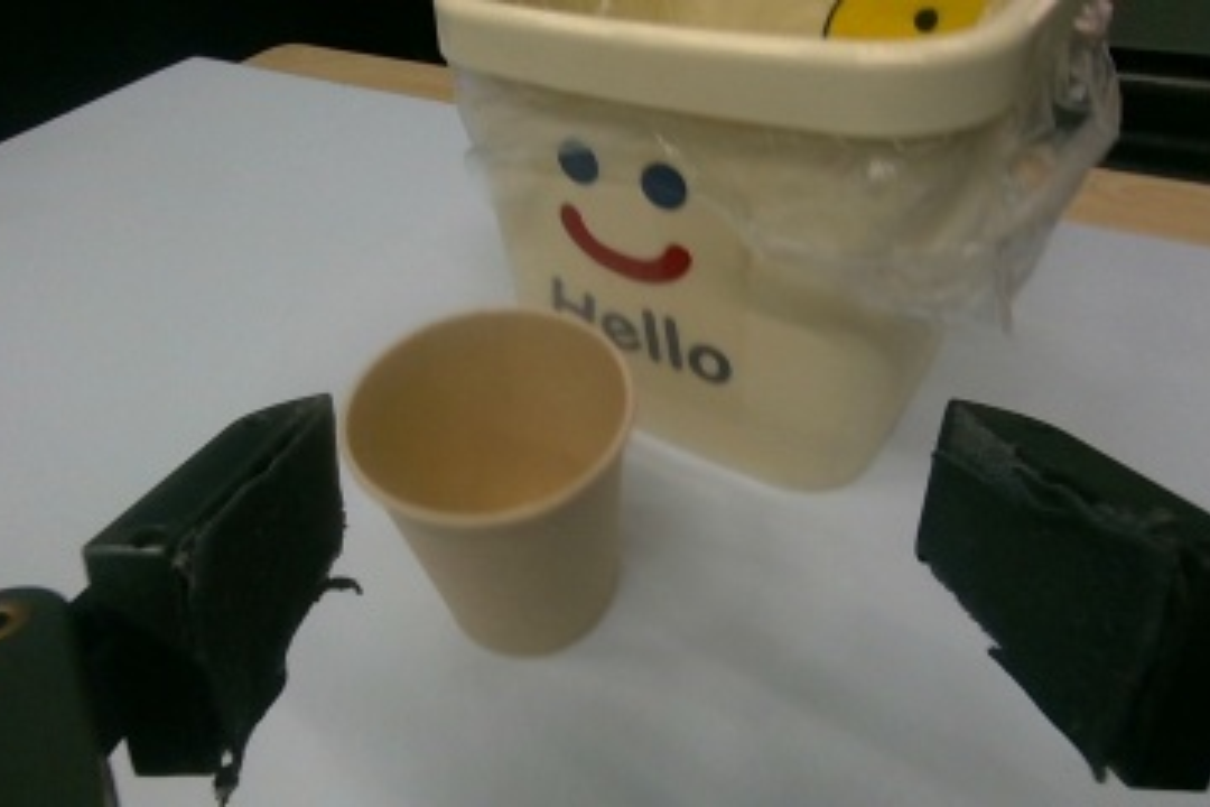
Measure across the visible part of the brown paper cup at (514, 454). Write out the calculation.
Real span ≈ 9.1 cm
Opposite edges: (426, 328), (610, 592)
Span in the image = √((610 − 426)² + (592 − 328)²) = 322 px
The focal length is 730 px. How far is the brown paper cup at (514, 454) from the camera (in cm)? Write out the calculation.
Distance = focal length × real span ÷ span in the image = 730 × 9.1 ÷ 322 = 20.6 cm
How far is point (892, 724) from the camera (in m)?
0.192
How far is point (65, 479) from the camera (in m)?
0.291
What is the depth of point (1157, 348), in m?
0.275
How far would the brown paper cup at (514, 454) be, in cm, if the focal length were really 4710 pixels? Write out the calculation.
Distance = focal length × real span ÷ span in the image = 4710 × 9.1 ÷ 322 = 133.1 cm
